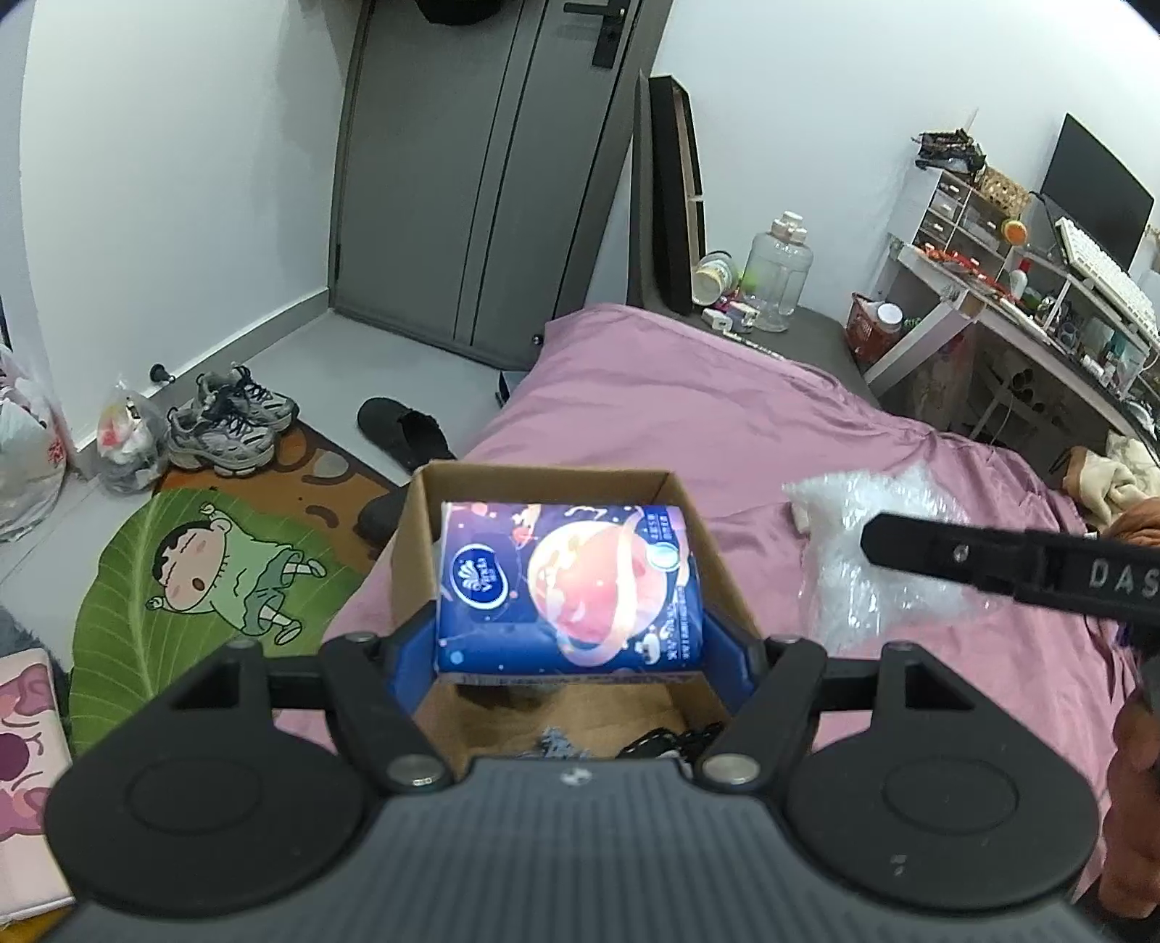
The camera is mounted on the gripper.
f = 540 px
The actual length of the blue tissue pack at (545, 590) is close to 6.5 cm.
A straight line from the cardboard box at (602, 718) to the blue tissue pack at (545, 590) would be 20.2 cm long.
